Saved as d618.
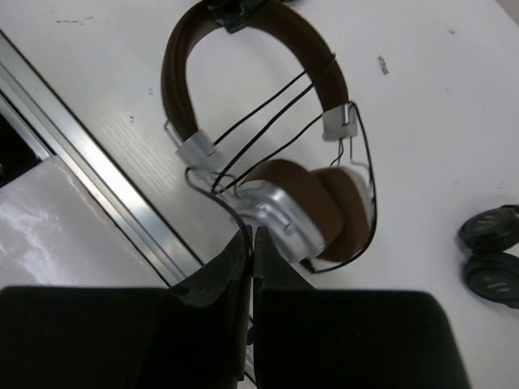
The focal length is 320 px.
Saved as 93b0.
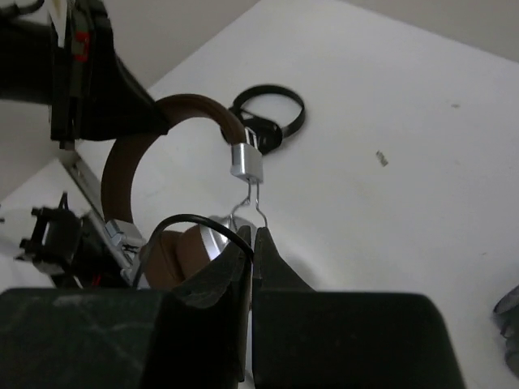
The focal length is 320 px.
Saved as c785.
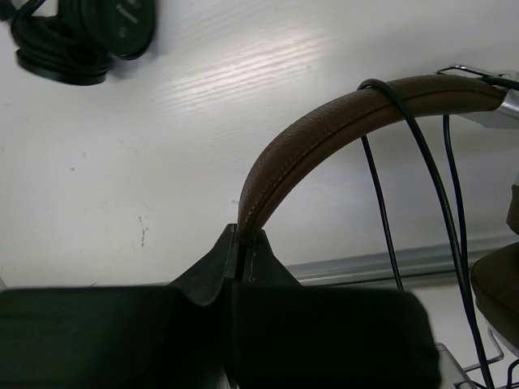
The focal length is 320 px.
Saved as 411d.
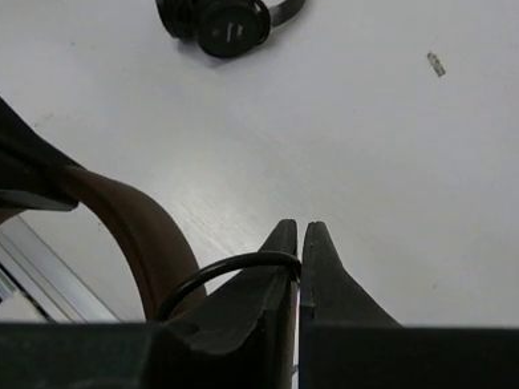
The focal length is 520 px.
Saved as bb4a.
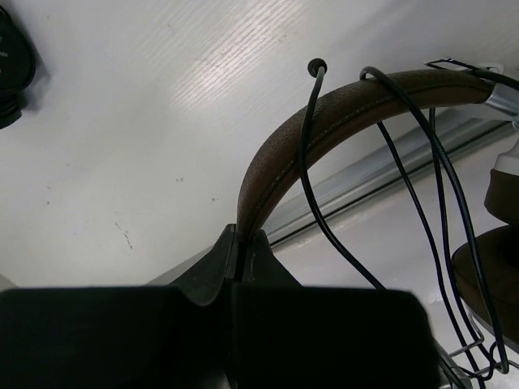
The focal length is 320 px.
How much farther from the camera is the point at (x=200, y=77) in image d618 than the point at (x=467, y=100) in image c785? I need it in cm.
28.8 cm
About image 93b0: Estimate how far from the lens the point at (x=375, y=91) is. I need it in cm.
about 60.9 cm
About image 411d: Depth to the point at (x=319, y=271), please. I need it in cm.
about 10.2 cm
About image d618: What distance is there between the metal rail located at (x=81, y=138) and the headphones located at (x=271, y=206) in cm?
about 26.2 cm
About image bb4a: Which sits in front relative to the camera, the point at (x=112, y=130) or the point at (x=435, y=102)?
the point at (x=435, y=102)
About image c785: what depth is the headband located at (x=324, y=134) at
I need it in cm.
about 10.9 cm
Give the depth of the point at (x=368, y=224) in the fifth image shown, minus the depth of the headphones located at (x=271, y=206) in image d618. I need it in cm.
10.4 cm
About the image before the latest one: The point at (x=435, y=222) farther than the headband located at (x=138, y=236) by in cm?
about 25.4 cm
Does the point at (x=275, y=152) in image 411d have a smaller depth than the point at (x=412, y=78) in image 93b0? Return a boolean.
true
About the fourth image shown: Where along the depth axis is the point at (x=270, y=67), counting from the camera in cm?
about 54.2 cm
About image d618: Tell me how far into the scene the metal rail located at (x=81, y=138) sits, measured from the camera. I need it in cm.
about 34.9 cm
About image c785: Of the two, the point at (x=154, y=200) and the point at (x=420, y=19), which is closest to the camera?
the point at (x=420, y=19)
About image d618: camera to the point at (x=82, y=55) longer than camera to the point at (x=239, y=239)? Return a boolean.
true
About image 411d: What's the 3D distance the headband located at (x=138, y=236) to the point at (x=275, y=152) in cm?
about 31.5 cm
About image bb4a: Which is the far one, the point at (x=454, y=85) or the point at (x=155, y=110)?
the point at (x=155, y=110)
